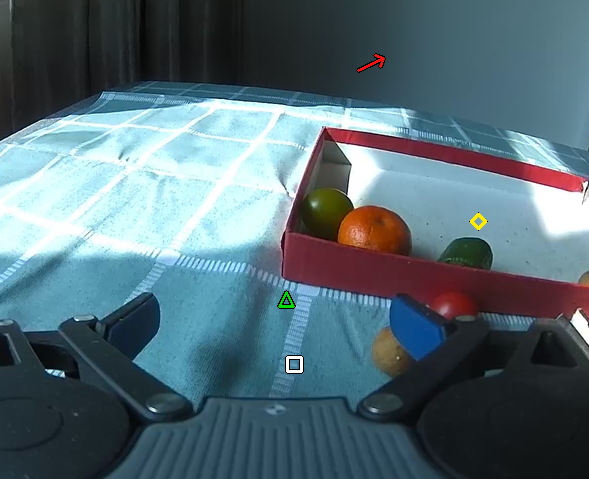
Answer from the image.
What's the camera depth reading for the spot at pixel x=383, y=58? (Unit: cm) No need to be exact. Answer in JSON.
{"estimate_cm": 104}
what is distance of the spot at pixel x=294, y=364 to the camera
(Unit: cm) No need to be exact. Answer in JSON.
{"estimate_cm": 17}
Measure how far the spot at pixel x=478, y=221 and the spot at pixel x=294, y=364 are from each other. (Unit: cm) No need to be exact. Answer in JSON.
{"estimate_cm": 21}
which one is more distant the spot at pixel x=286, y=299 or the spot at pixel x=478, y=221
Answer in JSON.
{"estimate": "spot at pixel x=478, y=221"}
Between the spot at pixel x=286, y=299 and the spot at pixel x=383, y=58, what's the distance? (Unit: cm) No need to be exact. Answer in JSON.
{"estimate_cm": 107}
